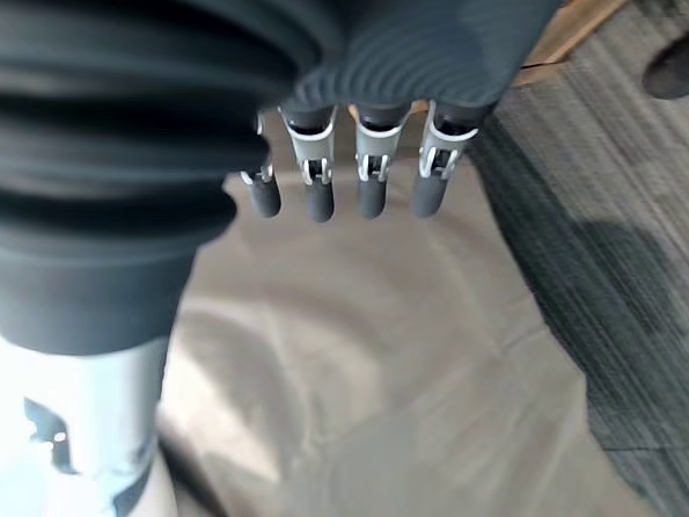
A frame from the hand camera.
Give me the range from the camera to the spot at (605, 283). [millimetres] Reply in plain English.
Relative to the camera, the spot at (605, 283) sits at a depth of 607 mm.
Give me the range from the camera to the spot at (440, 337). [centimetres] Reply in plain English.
The range from the camera to the spot at (440, 337) is 39.7 cm.
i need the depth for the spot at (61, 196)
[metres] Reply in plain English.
The camera sees the spot at (61, 196) at a depth of 0.048 m.
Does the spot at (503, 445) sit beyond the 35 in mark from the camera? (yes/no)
No.
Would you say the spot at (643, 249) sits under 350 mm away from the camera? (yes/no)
No.
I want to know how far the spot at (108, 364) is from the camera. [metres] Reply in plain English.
From the viewpoint of this photo, the spot at (108, 364) is 0.061 m away.
